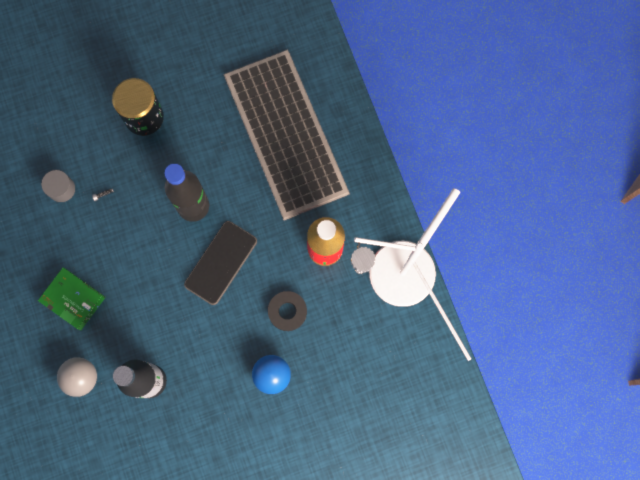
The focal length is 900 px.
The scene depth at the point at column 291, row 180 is 1.65 meters.
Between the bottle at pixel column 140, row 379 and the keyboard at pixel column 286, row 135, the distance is 0.53 meters.
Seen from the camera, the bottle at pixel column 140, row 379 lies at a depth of 1.42 meters.
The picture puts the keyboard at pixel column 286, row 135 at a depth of 1.67 meters.
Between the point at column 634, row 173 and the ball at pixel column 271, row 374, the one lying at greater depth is the point at column 634, row 173.
